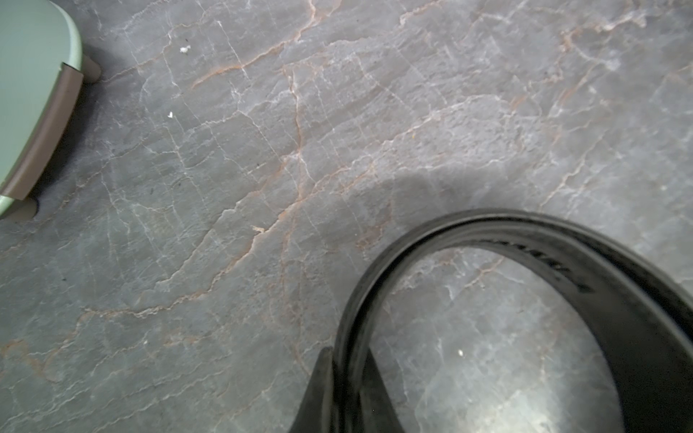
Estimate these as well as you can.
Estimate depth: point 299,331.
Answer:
11.3 centimeters
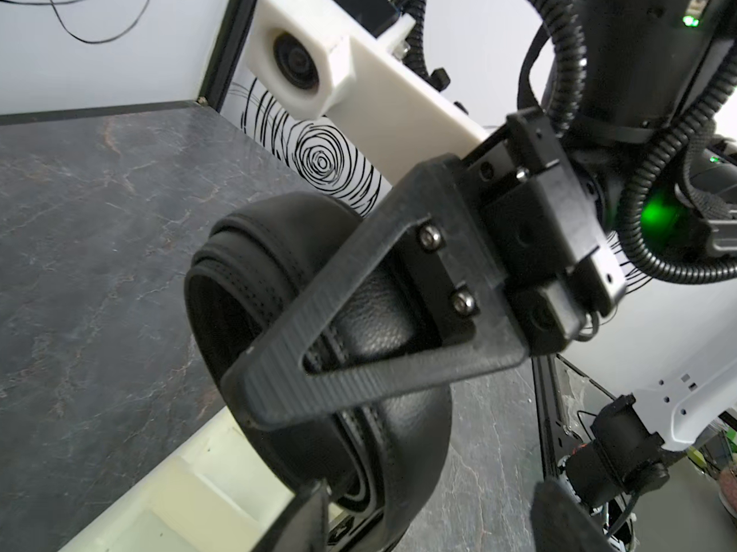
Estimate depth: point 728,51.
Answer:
10.4 centimeters
